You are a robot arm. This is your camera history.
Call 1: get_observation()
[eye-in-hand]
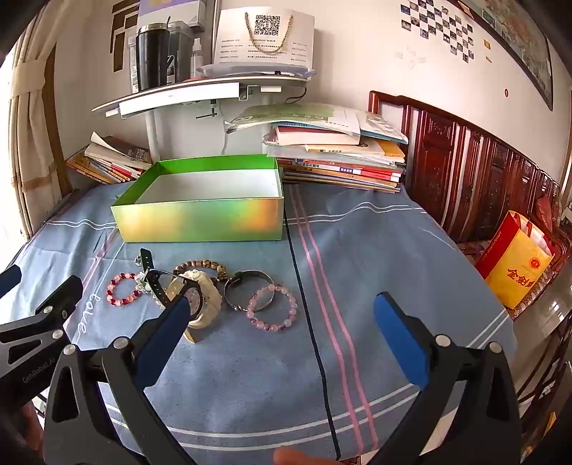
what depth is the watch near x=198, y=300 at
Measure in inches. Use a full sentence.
The watch near x=198, y=300 appears at a camera distance of 7.5 in.
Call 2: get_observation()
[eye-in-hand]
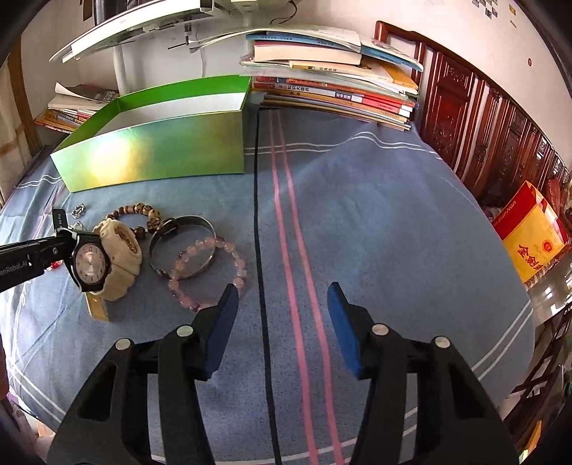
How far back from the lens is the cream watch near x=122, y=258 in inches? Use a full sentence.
From the viewpoint of this photo, the cream watch near x=122, y=258 is 4.9 in away.
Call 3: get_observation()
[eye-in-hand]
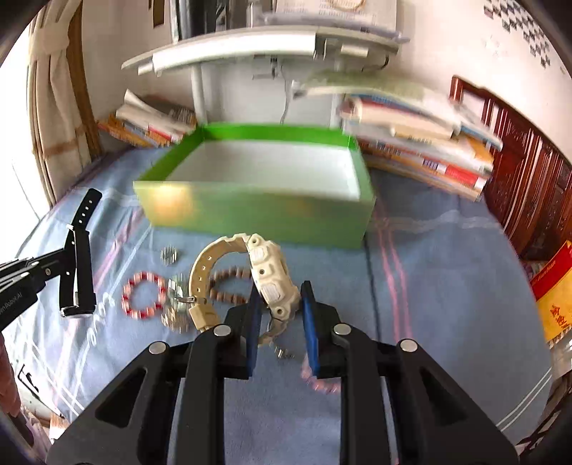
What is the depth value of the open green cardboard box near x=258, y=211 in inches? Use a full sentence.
The distance between the lens and the open green cardboard box near x=258, y=211 is 8.7 in.
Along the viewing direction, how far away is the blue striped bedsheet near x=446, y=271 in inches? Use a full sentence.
The distance from the camera to the blue striped bedsheet near x=446, y=271 is 8.4 in.
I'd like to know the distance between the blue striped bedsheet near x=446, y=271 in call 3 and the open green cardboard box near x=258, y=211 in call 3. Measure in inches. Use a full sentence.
The vector from the blue striped bedsheet near x=446, y=271 in call 3 to the open green cardboard box near x=258, y=211 in call 3 has a length of 9.4 in.
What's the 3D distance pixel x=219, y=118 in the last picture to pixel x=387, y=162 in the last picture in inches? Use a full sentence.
The vector from pixel x=219, y=118 in the last picture to pixel x=387, y=162 in the last picture has a length of 18.7 in.
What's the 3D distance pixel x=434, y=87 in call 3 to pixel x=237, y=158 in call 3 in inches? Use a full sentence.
From pixel x=434, y=87 in call 3 to pixel x=237, y=158 in call 3 it is 21.8 in.
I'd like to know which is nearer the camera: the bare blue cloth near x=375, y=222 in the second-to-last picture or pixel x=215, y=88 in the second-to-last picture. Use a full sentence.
Comparing the bare blue cloth near x=375, y=222 in the second-to-last picture and pixel x=215, y=88 in the second-to-last picture, the smaller distance from the camera belongs to the bare blue cloth near x=375, y=222 in the second-to-last picture.
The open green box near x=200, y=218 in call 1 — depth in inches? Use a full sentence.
From the lens, the open green box near x=200, y=218 in call 1 is about 11.7 in away.
